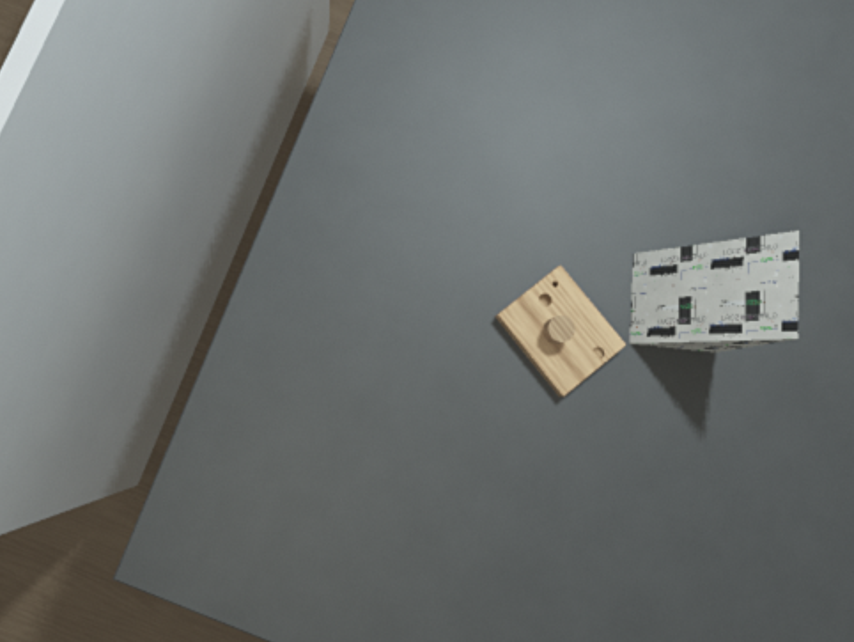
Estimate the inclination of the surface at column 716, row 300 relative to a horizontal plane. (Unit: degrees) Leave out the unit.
60
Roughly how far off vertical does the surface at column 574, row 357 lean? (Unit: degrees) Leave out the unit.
90
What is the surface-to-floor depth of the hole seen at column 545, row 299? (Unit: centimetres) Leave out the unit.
1.2
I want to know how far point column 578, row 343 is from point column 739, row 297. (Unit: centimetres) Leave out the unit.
17.8
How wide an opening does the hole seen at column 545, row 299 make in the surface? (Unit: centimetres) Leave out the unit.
1.5
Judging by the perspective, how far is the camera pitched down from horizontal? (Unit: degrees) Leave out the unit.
81
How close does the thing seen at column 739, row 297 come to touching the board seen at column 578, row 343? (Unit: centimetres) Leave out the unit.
1.1
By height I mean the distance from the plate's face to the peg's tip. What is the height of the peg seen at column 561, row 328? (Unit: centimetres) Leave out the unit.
2.6
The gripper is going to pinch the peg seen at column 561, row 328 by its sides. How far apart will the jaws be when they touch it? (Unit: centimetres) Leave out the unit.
3.0
